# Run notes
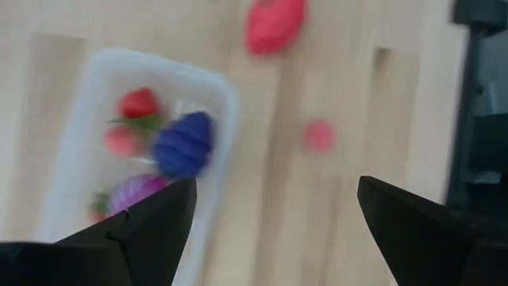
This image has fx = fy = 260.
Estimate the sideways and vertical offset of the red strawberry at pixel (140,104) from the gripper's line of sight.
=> left 110 millimetres, up 14 millimetres
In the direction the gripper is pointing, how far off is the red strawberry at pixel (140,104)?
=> roughly 121 millimetres
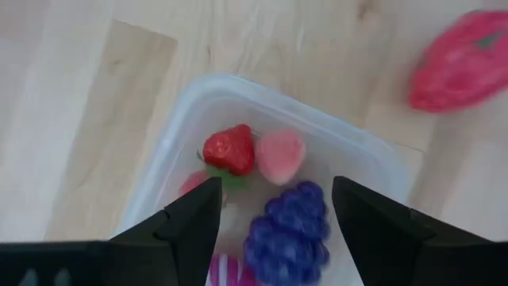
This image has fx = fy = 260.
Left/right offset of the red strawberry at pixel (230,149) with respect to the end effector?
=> left 25 millimetres
